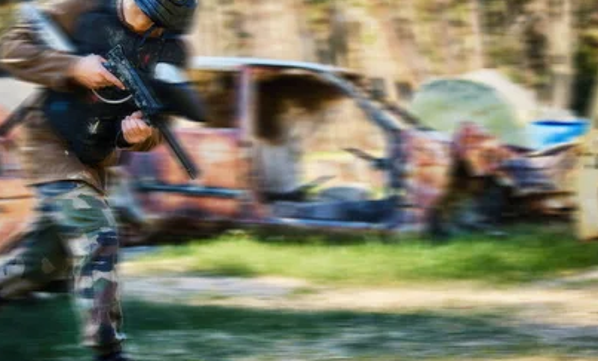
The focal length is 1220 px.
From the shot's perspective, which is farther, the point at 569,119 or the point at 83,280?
the point at 569,119

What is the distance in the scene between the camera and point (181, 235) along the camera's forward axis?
10.5 meters

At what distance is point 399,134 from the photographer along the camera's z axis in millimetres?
9598

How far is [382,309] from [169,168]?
12.0ft

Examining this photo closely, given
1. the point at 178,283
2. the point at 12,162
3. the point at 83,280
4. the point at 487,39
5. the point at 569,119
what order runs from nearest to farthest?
1. the point at 83,280
2. the point at 12,162
3. the point at 178,283
4. the point at 569,119
5. the point at 487,39

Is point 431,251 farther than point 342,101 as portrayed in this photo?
No

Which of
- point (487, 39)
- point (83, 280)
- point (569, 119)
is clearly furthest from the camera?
point (487, 39)

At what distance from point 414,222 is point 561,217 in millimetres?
1680

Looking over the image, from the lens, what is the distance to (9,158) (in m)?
6.20

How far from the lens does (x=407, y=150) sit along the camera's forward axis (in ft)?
31.4

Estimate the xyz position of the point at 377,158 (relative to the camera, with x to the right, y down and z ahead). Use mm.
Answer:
(648, -184, 10123)

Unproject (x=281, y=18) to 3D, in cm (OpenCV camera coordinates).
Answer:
(-30, -277, 2089)

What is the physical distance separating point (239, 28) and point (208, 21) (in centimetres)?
154

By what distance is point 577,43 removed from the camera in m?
19.8

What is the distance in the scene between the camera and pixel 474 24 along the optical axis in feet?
65.0

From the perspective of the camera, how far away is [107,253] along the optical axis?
14.7ft

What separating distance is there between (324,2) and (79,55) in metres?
12.8

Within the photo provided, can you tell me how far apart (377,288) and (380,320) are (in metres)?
1.30

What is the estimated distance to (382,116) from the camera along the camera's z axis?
976cm

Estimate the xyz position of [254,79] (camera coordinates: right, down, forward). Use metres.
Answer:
(-0.37, -0.84, 10.18)

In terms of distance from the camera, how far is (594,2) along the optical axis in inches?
735

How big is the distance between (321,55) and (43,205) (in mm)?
19598

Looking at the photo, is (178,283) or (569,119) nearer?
(178,283)
